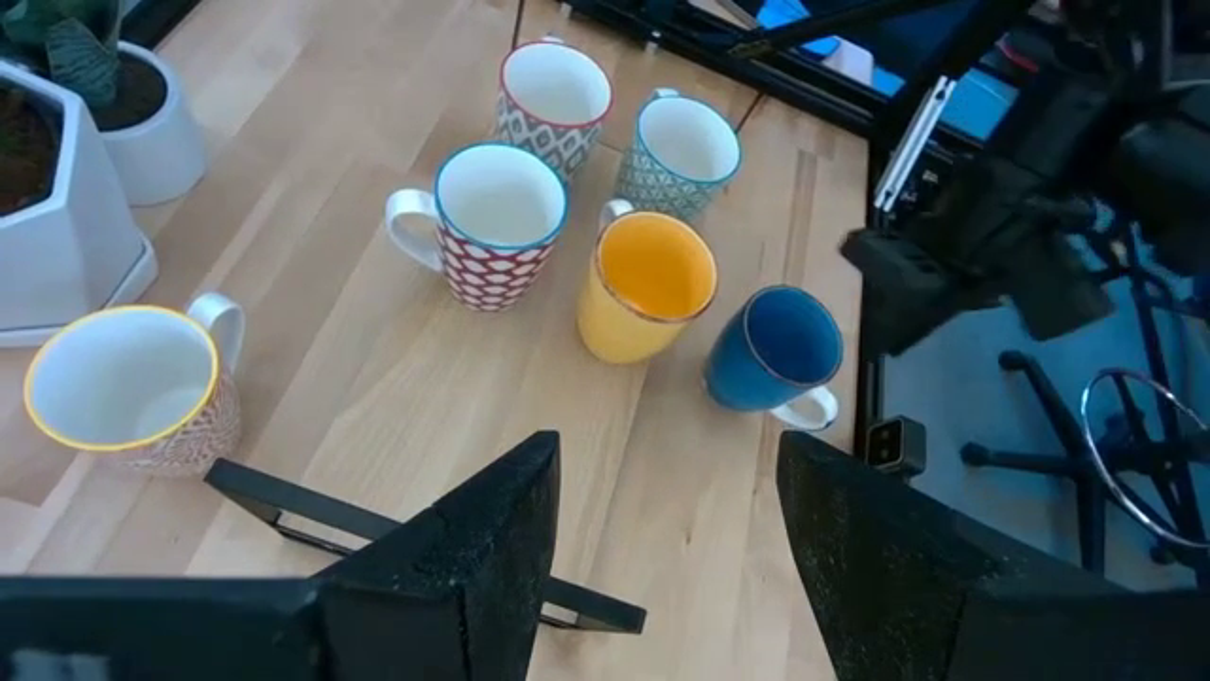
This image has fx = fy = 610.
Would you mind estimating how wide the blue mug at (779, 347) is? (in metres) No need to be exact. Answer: 0.09
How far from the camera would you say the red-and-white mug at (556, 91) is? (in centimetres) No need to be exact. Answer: 48
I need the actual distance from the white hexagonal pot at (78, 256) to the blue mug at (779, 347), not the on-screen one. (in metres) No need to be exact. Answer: 0.46
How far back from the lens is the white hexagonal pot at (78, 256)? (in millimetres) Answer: 359
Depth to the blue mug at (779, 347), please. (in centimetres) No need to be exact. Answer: 47
